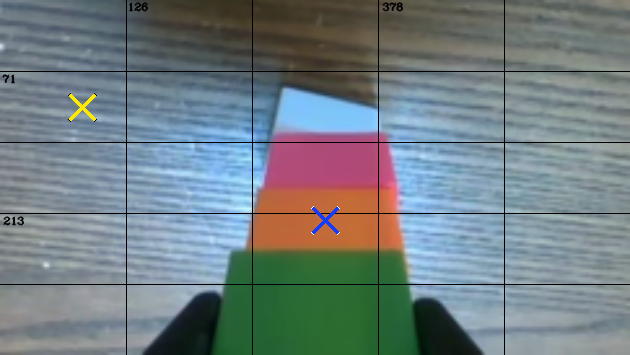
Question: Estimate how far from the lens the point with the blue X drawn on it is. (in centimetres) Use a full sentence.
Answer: The point with the blue X drawn on it has a depth from the camera of 10.6 centimetres.

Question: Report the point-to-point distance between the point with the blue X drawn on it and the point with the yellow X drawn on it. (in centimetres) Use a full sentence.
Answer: The distance from the point with the blue X drawn on it to the point with the yellow X drawn on it is 9.8 centimetres.

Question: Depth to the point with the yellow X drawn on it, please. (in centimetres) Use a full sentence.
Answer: The depth at the point with the yellow X drawn on it is 17.7 centimetres.

